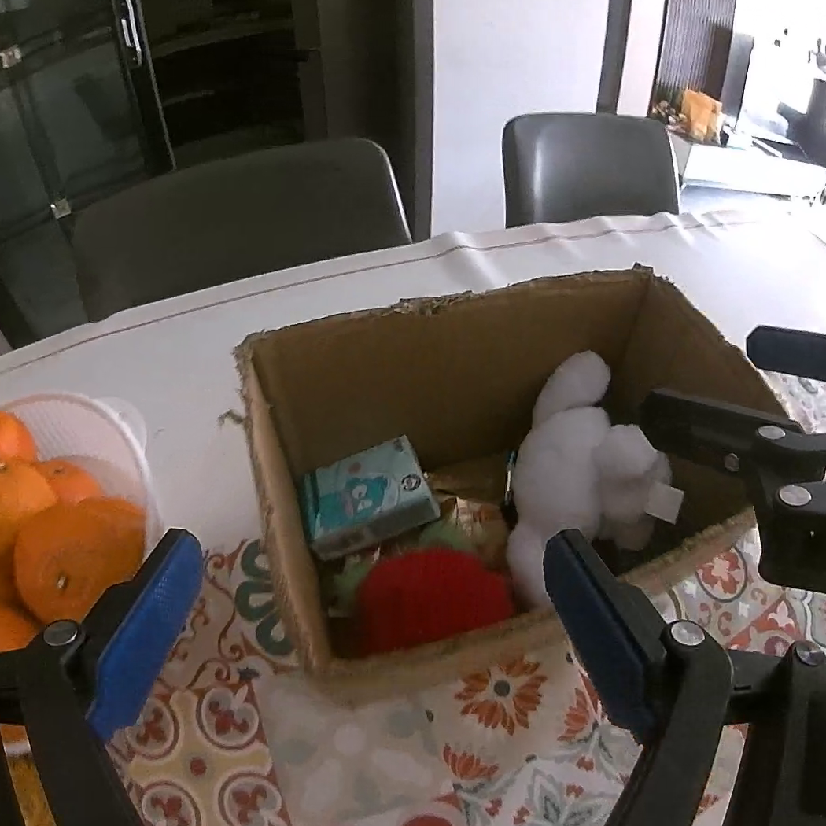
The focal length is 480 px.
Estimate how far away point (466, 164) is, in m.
1.31
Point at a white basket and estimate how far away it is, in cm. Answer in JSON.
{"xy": [103, 412], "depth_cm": 28.5}
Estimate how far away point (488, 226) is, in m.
1.52
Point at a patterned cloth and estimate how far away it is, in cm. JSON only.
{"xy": [346, 735], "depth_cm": 22.6}
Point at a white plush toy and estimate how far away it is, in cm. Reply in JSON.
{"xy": [567, 467], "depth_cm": 23.4}
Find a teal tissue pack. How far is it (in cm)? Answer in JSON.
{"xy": [367, 499], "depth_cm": 25.4}
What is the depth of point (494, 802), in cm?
19.4
